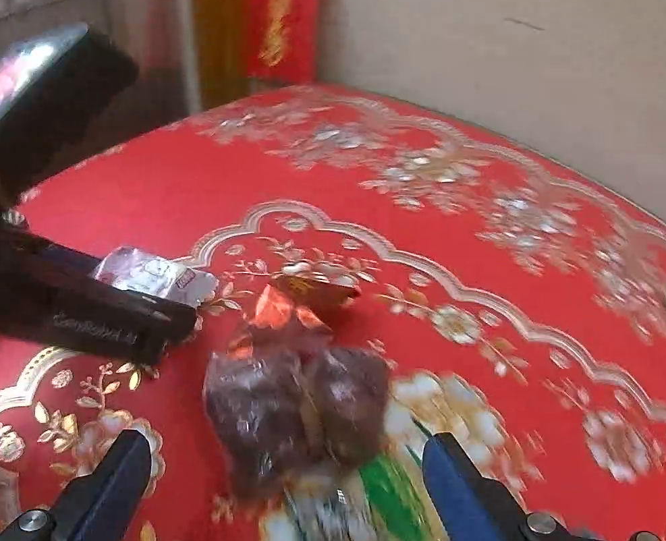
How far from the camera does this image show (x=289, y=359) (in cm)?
15.4

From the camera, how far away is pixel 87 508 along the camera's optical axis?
6.4cm

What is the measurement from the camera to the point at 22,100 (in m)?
0.085

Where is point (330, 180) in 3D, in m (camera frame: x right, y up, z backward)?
(-0.001, 0.075, -0.342)

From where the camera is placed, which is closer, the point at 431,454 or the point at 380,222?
the point at 431,454

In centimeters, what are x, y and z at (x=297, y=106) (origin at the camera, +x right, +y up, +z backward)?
(-3.9, 20.7, -49.2)

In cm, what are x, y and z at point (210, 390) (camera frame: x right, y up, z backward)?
(-4.3, -4.2, -13.7)

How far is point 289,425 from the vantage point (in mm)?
138

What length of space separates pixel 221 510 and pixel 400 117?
46.5 cm

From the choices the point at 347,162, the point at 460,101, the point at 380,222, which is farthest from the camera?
the point at 460,101

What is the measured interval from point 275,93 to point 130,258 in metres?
0.406

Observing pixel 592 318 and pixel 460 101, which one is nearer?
pixel 592 318

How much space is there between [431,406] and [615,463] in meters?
0.110

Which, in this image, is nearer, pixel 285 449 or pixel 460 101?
pixel 285 449

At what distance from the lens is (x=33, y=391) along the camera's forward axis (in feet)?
0.548

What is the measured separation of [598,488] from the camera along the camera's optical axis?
15.2 centimetres

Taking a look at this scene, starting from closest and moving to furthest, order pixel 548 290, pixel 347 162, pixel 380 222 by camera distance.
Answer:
pixel 548 290 → pixel 380 222 → pixel 347 162

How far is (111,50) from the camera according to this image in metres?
0.104

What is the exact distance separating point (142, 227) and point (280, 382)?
0.640ft

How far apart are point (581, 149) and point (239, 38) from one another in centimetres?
55.9

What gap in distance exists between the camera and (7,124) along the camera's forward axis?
83 millimetres

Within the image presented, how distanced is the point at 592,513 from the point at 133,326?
21.4 cm

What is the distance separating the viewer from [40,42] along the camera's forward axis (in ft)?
0.350
